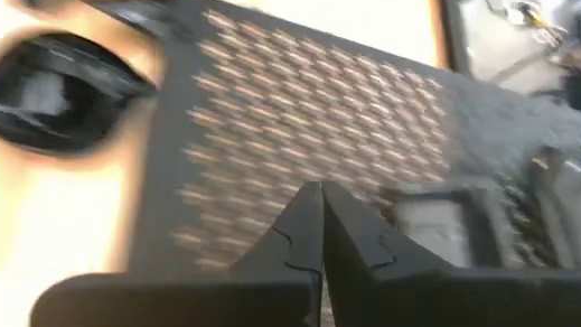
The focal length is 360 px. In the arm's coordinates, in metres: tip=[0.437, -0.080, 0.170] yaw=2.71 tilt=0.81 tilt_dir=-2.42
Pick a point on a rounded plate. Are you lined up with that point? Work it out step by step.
Rounded plate: pixel (44, 99)
Where the gripper would land if lowered straight down: (271, 217)
Error right in the picture ≈ -0.115 m
Error up in the picture ≈ 0.082 m
Picture right, in the arm's axes = (cos(yaw), sin(yaw)) = (cos(2.71), sin(2.71)) = (-0.908, 0.418)
Picture up, in the arm's axes = (-sin(yaw), cos(yaw)) = (-0.418, -0.908)
Move = error right * picture right + error up * picture up = -0.115 * (-0.908, 0.418) + 0.082 * (-0.418, -0.908) = (0.070, -0.123) m
New position = tip + move = (0.437, -0.080) + (0.070, -0.123) = (0.507, -0.203) m
Distance to move = sqrt(0.070^2 + (-0.123)^2) = 0.142 m
Lined up (within 0.02 m)? 0.142 >= 0.02, so no
